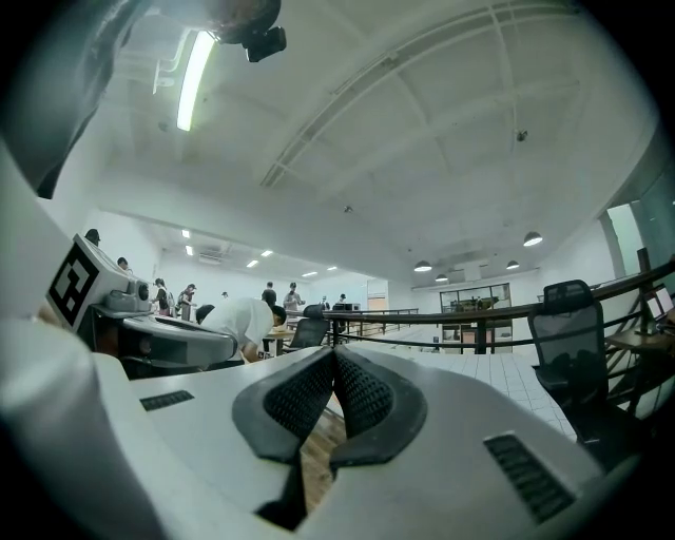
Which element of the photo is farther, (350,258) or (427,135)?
(350,258)

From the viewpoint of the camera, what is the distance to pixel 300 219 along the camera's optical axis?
3.326 meters

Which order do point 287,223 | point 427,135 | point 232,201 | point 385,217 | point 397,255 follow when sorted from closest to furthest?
point 427,135, point 232,201, point 287,223, point 385,217, point 397,255

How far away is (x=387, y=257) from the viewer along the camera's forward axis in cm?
518.6

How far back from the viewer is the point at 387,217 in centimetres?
415.2

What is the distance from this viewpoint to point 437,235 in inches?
180.28

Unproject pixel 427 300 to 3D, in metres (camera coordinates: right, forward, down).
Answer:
(3.463, 5.631, 1.250)

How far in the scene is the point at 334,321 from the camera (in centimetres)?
180.6

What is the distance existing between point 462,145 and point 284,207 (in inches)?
141.15

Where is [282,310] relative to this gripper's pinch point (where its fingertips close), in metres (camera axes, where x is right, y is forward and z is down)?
(-0.485, 1.245, 0.328)

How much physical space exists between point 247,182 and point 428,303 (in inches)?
264.07

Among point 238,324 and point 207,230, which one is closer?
point 238,324

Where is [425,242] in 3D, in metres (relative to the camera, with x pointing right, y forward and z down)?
(2.990, 5.017, -0.872)

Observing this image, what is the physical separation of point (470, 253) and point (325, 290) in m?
5.732

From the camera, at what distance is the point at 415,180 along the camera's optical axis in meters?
2.904

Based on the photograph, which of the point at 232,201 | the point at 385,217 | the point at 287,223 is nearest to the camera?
the point at 232,201

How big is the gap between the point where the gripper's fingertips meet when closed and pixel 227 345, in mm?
99

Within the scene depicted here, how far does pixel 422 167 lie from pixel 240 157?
10.964ft

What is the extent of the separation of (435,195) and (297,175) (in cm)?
303.9

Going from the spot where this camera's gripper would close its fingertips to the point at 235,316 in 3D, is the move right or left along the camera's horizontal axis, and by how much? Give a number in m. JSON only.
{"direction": "left", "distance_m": 0.651}

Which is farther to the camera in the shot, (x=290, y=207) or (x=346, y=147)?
(x=290, y=207)

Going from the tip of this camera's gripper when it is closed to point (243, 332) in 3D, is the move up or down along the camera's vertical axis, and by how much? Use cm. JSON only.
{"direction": "down", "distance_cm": 37.6}

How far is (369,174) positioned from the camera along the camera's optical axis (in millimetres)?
2900

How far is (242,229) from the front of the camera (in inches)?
101.94

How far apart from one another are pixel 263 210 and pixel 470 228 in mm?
5624

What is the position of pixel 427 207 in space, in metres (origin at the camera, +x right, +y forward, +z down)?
(2.254, 3.567, -1.515)

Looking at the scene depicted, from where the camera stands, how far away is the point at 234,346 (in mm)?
132
